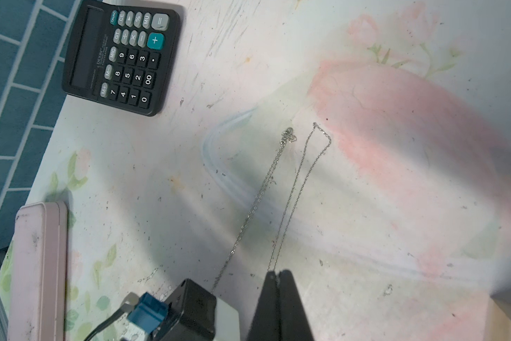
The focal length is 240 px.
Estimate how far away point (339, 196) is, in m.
0.182
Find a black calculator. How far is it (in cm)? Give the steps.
Pixel: (122, 45)
Edges: (108, 105), (130, 6)
Span in pixels = √((130 - 108)² + (105 - 6)²) = 101 px
True span ≈ 11.7 cm
Depth = focal length · true span / span in pixels = 240 · 11.7 / 101 = 27.8 cm
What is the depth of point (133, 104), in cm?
27.3
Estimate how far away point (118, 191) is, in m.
0.299
